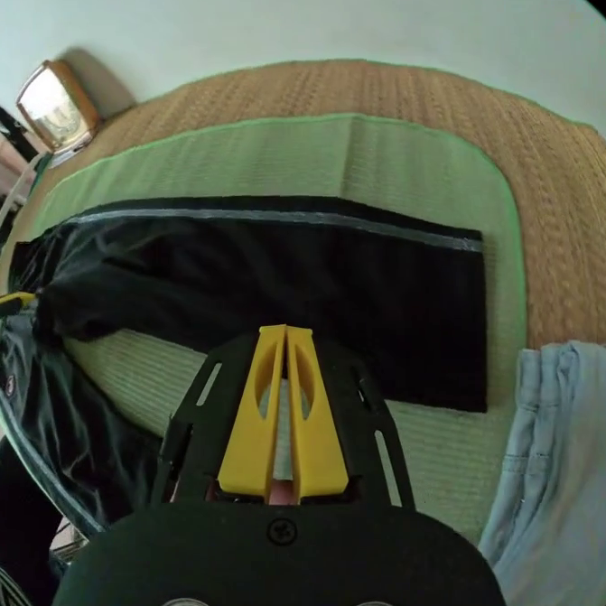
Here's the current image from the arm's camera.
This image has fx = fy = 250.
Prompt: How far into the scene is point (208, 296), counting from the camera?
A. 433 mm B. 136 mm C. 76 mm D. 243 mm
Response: D

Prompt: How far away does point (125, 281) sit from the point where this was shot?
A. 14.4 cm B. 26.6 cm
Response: B

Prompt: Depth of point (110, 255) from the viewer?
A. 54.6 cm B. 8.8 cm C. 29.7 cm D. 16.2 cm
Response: C

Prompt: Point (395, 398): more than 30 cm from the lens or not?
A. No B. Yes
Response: A

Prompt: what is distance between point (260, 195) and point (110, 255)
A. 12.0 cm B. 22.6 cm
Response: B

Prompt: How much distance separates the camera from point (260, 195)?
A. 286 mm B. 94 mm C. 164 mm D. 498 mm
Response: A

